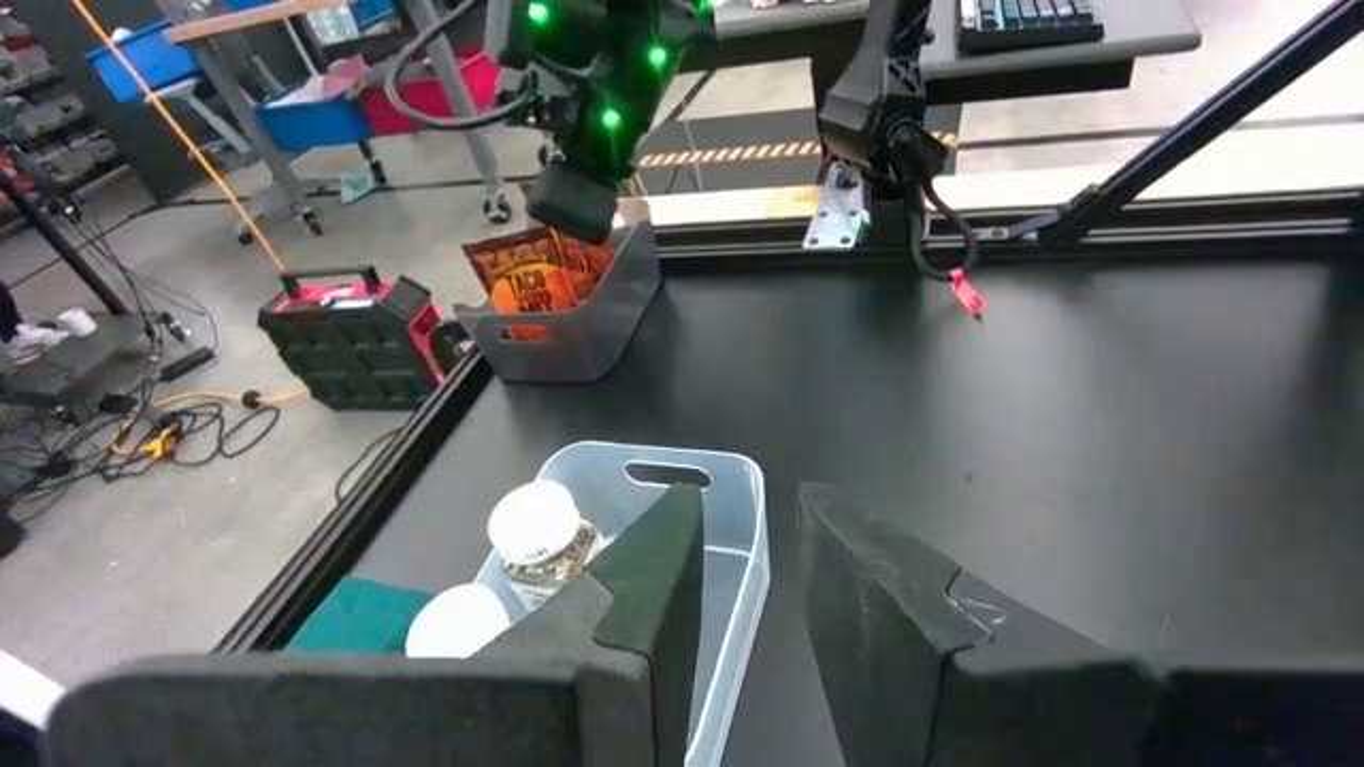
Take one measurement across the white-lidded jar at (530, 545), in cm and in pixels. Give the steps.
Physical span ≈ 4.6 cm
Edge pixels: (503, 565), (579, 510)
Span in pixels = √((579 - 503)² + (565 - 510)²) = 94 px
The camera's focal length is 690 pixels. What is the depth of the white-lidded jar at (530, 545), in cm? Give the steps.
Distance from the camera = focal length × physical span / span in pixels = 690 × 4.6 / 94 = 33.8 cm
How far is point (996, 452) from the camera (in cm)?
46.1
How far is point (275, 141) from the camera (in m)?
3.422
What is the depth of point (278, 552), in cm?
183.5
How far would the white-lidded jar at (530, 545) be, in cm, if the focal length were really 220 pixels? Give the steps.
Distance from the camera = focal length × physical span / span in pixels = 220 × 4.6 / 94 = 10.8 cm
